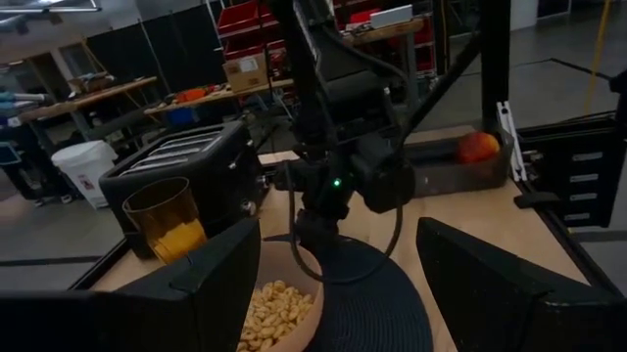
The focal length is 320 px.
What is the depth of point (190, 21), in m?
4.502
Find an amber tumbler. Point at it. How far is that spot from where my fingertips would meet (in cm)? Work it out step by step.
Where the fingertips would meet: pixel (345, 234), depth: about 11.0 cm
Amber tumbler: pixel (160, 206), depth: about 41.9 cm
Forward = object depth - fingertip depth = 41.9 - 11.0 = 30.9 cm
Right of the fingertips: about -21.6 cm
Down from the fingertips: about 1.8 cm
Distance = sqrt(forward^2 + right^2 + down^2) = sqrt(30.9^2 + (-21.6)^2 + 1.8^2) = 37.7 cm
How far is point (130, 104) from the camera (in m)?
3.865
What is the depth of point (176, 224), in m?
0.442
